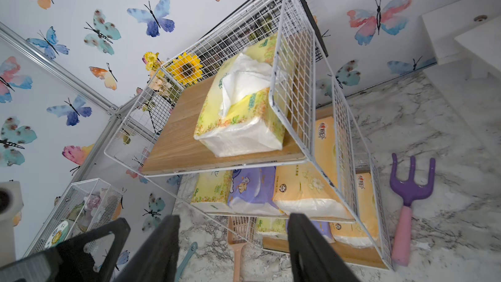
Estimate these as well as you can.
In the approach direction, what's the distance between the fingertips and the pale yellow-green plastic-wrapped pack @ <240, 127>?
9.6 cm
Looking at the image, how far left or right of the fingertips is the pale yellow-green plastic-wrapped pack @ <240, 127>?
0.9 cm right
